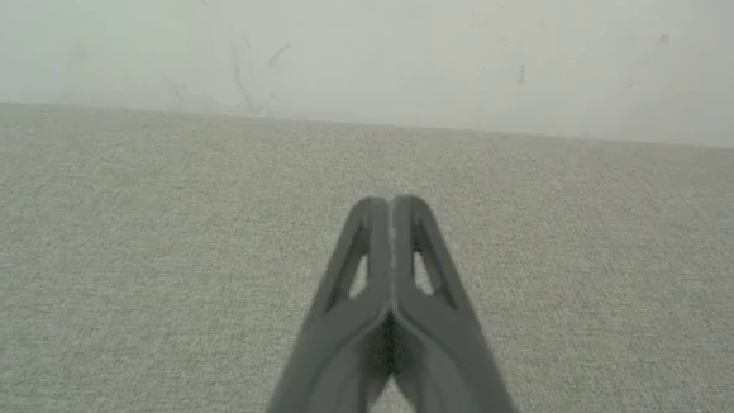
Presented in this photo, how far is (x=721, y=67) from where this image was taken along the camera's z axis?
22.05 inches

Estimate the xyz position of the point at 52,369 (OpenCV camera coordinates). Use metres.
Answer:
(-0.118, 0.060, 0.252)

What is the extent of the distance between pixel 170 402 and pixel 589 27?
1.521ft

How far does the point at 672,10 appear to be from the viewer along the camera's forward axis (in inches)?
20.73

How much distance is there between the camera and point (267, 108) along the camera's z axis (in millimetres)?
599

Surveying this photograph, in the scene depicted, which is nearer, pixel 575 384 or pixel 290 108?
pixel 575 384

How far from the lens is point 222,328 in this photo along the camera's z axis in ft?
0.880

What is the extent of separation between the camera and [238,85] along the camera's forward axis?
58.7 cm

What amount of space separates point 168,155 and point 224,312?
0.505 feet

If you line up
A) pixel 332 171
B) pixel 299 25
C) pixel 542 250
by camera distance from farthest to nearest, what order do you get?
pixel 299 25
pixel 332 171
pixel 542 250

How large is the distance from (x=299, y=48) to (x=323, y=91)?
0.048 m

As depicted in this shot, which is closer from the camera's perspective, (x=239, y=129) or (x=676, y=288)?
(x=676, y=288)

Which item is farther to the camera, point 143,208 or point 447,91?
point 447,91

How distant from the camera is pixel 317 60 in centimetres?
56.7

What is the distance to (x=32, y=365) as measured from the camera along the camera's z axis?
0.832 feet

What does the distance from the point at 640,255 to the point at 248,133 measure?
25.3 centimetres

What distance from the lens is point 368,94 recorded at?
0.587m

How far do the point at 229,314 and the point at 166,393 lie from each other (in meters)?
0.041

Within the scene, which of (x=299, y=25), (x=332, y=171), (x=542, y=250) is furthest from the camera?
(x=299, y=25)

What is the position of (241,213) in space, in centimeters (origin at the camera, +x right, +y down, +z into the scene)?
(-6.6, 0.3, 33.9)

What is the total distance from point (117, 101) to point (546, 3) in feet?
1.340

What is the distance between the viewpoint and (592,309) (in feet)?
0.916

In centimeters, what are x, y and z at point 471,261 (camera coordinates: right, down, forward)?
(5.0, 2.6, 30.6)
